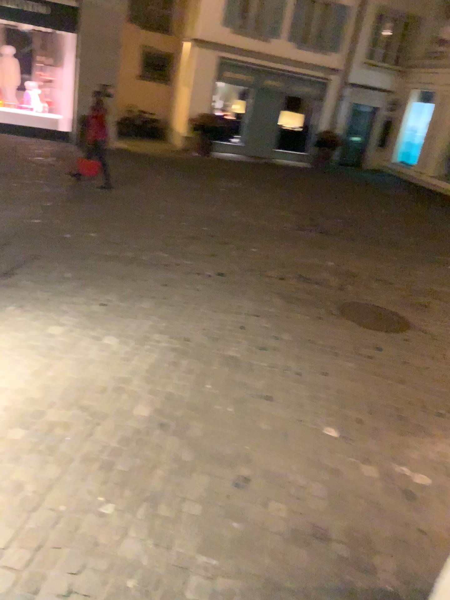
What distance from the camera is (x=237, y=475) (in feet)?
8.43

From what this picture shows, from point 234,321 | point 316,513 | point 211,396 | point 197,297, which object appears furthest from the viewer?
point 197,297

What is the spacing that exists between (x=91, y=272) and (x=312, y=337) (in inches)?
86.9

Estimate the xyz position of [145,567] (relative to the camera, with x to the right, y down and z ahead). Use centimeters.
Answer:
(-31, 108, 196)

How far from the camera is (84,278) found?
15.3 ft

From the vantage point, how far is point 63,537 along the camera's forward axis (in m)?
2.02

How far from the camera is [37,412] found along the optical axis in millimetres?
2746

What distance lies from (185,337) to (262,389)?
841 millimetres

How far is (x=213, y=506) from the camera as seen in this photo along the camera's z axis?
7.68 feet

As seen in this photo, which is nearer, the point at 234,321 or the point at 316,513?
the point at 316,513

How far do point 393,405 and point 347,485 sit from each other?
1065mm

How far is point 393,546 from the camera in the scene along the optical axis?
228 centimetres

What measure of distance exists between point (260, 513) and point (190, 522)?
0.35 meters

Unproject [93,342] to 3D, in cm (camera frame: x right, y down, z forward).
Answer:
(-94, 35, 359)

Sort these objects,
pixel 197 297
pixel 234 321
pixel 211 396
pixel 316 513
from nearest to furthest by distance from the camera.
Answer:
pixel 316 513, pixel 211 396, pixel 234 321, pixel 197 297

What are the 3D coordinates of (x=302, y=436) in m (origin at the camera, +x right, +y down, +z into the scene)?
(0.47, 0.86, 2.99)

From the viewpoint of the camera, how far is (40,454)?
2.44 m

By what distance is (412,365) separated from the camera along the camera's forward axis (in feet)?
13.9

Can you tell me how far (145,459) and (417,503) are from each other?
4.67ft

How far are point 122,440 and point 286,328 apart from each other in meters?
2.19

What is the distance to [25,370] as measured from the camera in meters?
3.11

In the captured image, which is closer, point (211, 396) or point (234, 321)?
point (211, 396)
